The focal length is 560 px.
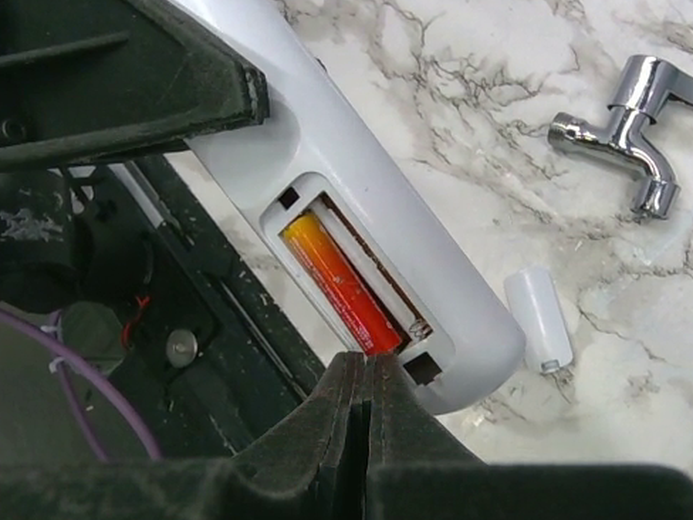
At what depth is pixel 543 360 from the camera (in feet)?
1.012

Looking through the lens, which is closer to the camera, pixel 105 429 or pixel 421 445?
pixel 421 445

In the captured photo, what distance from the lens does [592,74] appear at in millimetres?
331

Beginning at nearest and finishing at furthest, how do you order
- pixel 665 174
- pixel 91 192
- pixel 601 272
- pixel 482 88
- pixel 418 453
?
pixel 418 453 < pixel 665 174 < pixel 601 272 < pixel 482 88 < pixel 91 192

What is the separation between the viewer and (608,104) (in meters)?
0.306

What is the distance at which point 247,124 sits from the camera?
132 mm

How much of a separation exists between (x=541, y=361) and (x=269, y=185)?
0.226 metres

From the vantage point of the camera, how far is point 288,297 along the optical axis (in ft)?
1.316

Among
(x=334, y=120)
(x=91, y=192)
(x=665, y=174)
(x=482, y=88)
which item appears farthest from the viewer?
(x=91, y=192)

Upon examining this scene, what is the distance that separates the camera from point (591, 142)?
12.17 inches

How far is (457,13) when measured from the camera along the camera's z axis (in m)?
0.379

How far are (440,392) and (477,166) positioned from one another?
0.242m

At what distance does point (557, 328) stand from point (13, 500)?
0.314 metres

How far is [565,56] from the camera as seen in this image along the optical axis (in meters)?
0.340

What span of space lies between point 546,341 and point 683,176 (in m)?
0.120

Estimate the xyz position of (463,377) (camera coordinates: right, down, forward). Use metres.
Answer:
(0.029, 0.029, 0.137)

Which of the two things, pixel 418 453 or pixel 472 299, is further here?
pixel 472 299

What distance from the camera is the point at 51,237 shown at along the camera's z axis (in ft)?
1.181

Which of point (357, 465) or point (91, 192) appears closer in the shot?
point (357, 465)

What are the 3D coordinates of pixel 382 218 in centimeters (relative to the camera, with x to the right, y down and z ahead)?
(0.9, -1.0, 13.5)

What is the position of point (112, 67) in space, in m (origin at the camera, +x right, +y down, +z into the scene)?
(-0.057, -0.047, 0.143)

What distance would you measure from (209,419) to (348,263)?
0.315 meters

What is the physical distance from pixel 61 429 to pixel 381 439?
19.15 inches
